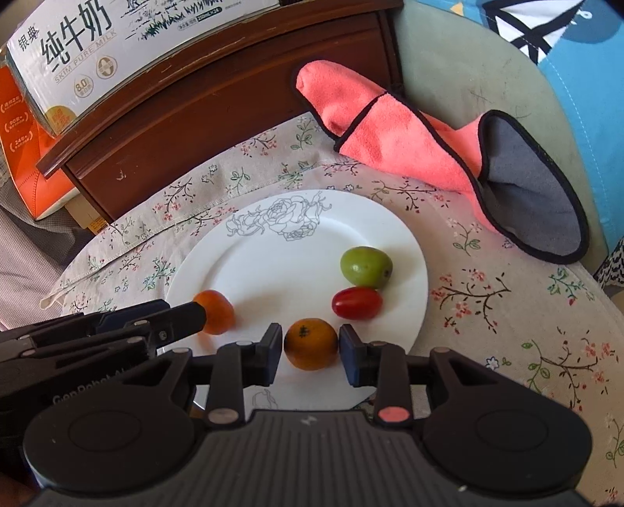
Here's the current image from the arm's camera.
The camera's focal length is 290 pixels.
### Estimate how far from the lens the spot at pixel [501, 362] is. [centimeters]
The camera is 13.9 cm from the spot at pixel [501, 362].

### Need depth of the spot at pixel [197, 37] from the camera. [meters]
Approximately 0.251 m.

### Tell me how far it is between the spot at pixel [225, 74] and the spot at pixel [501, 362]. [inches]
roughly 14.1 in

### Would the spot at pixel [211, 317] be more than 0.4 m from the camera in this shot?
No

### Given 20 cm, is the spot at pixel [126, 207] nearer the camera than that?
No

